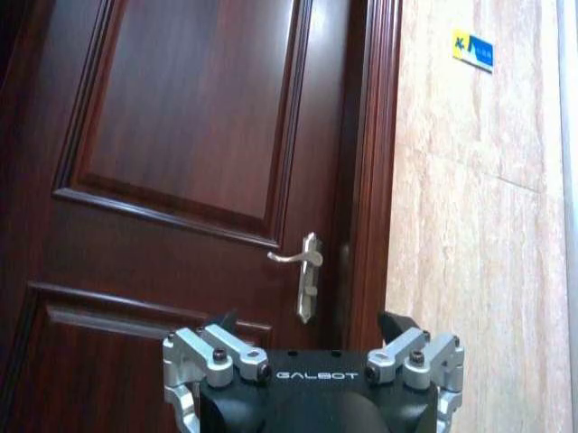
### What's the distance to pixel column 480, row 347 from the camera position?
It's about 61.4 centimetres away.

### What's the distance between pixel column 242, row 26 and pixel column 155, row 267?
It's about 46.1 centimetres.

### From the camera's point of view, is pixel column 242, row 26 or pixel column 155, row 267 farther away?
Pixel column 242, row 26, by depth.

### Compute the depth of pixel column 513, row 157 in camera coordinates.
I'd estimate 71.1 centimetres.

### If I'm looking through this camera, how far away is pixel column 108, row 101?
59.4 centimetres from the camera.

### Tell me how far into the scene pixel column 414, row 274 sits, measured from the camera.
That's 60.4 centimetres.

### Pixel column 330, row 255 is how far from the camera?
It's about 65.9 centimetres away.

